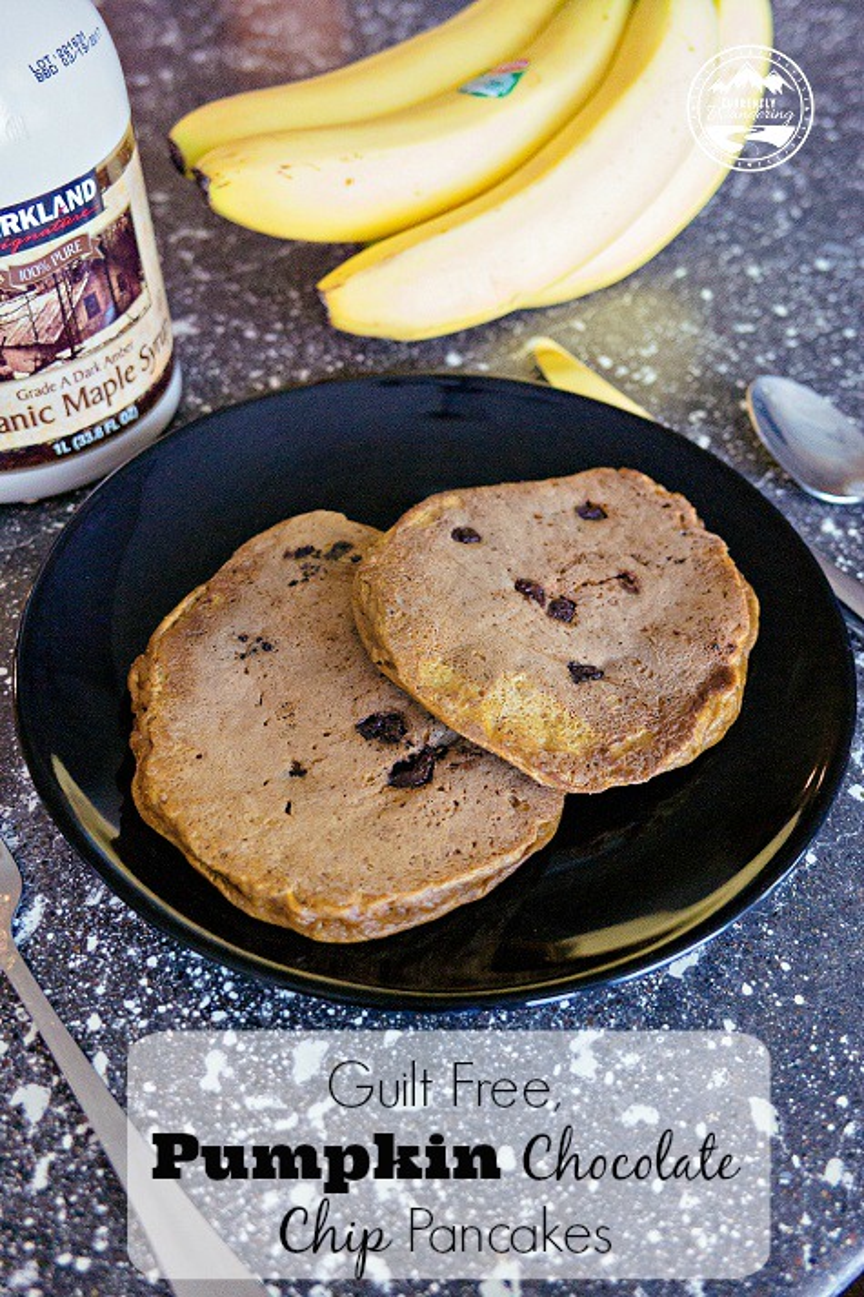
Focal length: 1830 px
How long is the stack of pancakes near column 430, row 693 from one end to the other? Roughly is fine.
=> Around 18 cm.
